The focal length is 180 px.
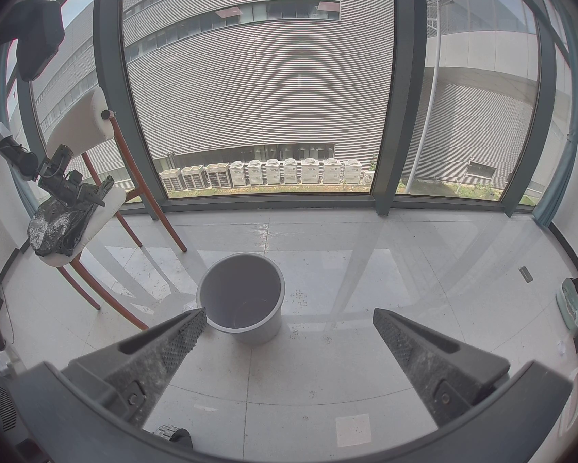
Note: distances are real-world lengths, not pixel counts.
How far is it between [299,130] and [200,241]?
0.759 metres

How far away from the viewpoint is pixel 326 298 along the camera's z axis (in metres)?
0.630

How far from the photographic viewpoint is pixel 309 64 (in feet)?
1.969

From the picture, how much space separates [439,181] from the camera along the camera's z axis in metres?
0.932

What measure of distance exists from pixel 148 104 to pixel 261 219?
94.4 centimetres

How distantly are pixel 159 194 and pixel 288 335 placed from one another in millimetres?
1144

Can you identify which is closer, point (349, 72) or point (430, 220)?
point (349, 72)

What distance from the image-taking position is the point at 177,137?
2.720ft

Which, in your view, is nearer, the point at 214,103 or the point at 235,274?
the point at 235,274

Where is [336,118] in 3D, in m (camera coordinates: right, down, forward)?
(0.233, -0.556, 0.761)

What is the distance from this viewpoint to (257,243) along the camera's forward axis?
0.851 m

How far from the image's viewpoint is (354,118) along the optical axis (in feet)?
2.476

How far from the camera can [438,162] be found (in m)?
0.853

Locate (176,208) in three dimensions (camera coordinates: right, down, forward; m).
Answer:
(-0.756, -0.148, 1.063)

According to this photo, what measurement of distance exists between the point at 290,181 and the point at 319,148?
0.829 ft

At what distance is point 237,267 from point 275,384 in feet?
1.234

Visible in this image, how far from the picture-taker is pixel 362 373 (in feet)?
1.414

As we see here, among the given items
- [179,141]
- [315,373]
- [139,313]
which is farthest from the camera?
[179,141]

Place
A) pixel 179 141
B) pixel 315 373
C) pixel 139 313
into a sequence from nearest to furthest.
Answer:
pixel 315 373 < pixel 139 313 < pixel 179 141

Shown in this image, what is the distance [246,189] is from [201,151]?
0.347 m

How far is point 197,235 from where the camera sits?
0.907 meters

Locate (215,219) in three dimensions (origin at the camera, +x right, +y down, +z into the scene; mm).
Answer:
(-438, -71, 1006)

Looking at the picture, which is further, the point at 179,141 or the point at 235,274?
the point at 179,141
